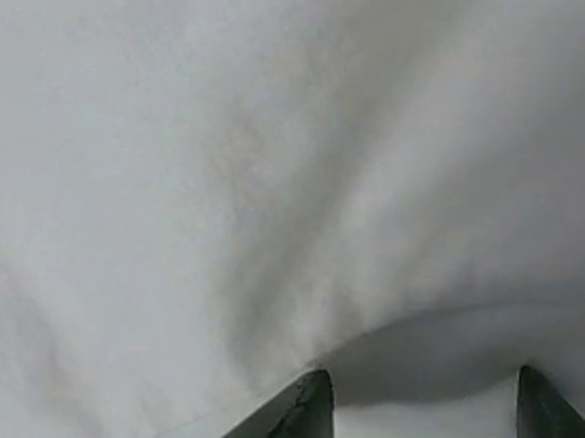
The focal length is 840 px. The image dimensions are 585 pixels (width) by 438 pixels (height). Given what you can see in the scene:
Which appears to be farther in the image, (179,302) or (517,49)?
(179,302)

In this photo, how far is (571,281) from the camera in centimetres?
13.1

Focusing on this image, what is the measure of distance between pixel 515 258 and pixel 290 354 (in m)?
0.049

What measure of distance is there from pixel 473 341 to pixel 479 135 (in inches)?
1.50

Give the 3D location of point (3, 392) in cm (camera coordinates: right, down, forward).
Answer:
(-6.4, 4.0, 20.0)

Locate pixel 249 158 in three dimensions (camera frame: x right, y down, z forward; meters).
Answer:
(-0.007, -0.010, 0.145)

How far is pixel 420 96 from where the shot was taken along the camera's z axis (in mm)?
129

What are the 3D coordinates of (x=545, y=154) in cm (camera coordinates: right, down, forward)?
(3.8, -1.0, 12.4)

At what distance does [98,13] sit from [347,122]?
0.045 meters

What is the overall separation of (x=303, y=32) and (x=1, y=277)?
0.089 m

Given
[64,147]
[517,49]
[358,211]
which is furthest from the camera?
[64,147]

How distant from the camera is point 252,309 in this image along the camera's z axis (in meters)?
0.159

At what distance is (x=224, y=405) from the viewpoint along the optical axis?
0.568 ft

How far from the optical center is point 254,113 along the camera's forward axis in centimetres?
14.1

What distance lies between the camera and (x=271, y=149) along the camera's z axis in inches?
5.60

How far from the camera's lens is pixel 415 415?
0.513 ft

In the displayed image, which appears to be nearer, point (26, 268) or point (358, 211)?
point (358, 211)

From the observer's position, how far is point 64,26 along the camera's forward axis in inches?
5.92

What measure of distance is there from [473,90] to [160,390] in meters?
0.094

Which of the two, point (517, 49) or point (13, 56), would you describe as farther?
point (13, 56)

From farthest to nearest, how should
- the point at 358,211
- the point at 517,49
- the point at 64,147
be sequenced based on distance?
the point at 64,147 → the point at 358,211 → the point at 517,49

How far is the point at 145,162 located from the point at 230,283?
0.026m

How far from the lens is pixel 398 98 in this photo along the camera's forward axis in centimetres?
13.1
